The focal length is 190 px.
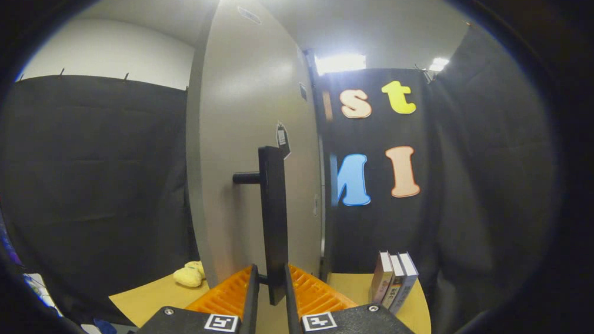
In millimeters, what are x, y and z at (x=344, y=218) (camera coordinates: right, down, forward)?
(248, 293, 926)

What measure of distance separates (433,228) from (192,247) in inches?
57.61

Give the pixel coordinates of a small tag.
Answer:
(283, 138)

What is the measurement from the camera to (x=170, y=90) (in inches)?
46.31

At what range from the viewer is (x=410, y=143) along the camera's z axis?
0.845m

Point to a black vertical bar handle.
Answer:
[274, 216]

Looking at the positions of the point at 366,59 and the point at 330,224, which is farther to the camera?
the point at 366,59

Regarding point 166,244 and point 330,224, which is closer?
point 330,224

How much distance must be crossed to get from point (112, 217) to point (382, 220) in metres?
1.440

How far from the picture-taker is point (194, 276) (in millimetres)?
598

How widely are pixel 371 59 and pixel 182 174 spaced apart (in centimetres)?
259.0

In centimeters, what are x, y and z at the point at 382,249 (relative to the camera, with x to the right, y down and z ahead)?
(44.3, 45.7, 81.6)

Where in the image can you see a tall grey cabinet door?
(245,110)

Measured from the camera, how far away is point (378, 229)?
84.8 cm

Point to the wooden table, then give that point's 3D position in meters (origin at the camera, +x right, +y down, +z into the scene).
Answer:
(151, 299), at (-0.578, 0.611, 0.423)

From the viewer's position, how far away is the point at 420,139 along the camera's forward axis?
32.40 inches

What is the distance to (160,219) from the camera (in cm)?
94.5

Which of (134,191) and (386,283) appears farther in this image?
(134,191)

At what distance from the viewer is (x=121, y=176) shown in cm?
76.8

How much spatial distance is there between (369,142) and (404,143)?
0.191 meters

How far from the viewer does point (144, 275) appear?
70.3cm
